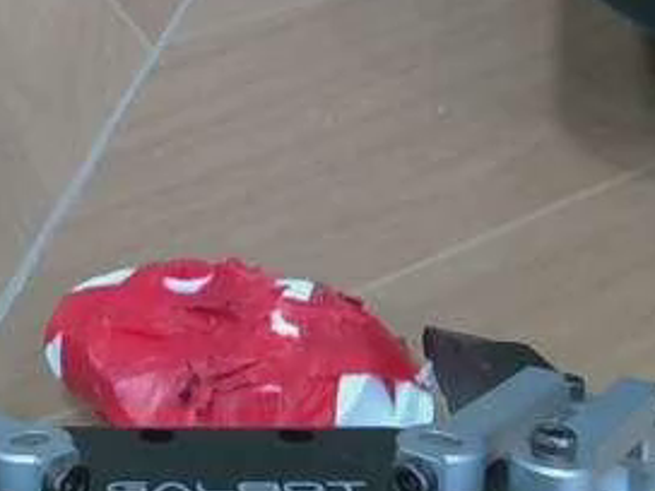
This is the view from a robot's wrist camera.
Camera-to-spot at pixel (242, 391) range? 8.3 in.
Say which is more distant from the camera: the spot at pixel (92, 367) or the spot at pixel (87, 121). The spot at pixel (87, 121).
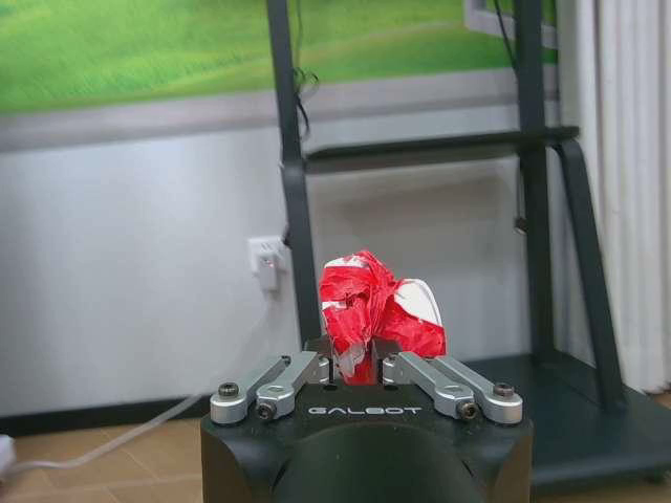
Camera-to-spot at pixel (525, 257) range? 36.2 in.
